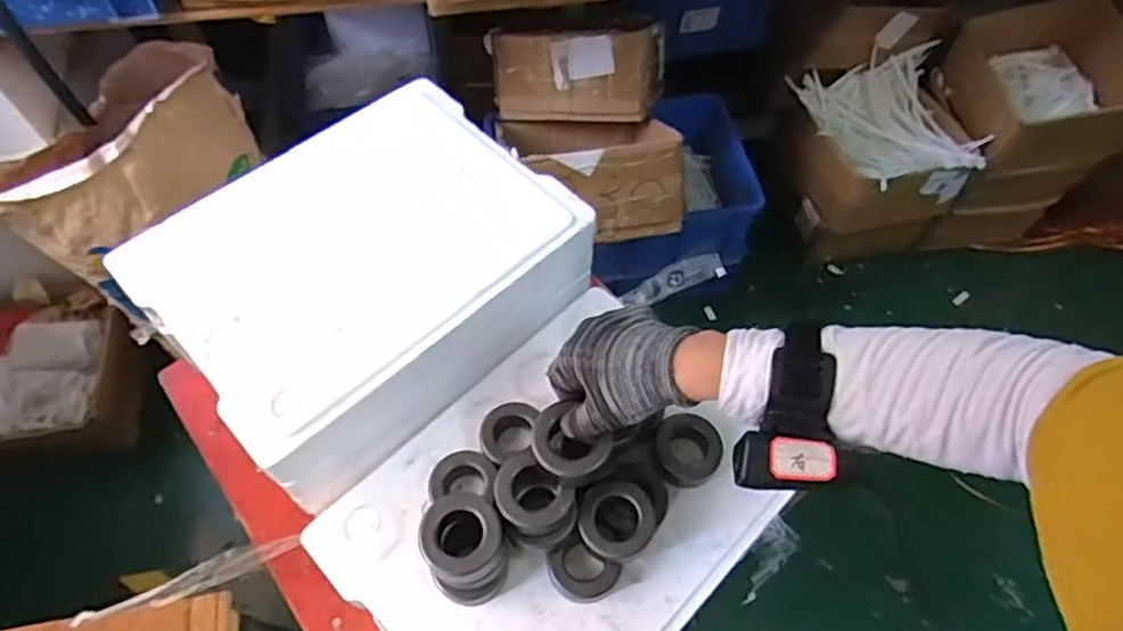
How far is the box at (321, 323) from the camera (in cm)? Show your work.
Edges: (234, 437), (563, 185)
Real size ≈ 41.7 cm
Size in pixels = √((563 - 234)² + (437 - 185)²) = 414 px
Focal length ≈ 670 px
Distance = focal length × real size / size in pixels = 670 × 41.7 / 414 = 67.5 cm
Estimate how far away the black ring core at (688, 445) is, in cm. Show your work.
Edges: (688, 413), (688, 487)
Real size ≈ 6.7 cm
Size in pixels = 487 - 413 = 74 px
Distance = focal length × real size / size in pixels = 670 × 6.7 / 74 = 60.7 cm
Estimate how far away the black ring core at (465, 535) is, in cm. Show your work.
Edges: (461, 491), (461, 578)
Real size ≈ 6.5 cm
Size in pixels = 578 - 491 = 87 px
Distance = focal length × real size / size in pixels = 670 × 6.5 / 87 = 50.1 cm
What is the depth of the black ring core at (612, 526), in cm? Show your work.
Edges: (617, 480), (617, 561)
Real size ≈ 6.4 cm
Size in pixels = 561 - 480 = 81 px
Distance = focal length × real size / size in pixels = 670 × 6.4 / 81 = 52.9 cm
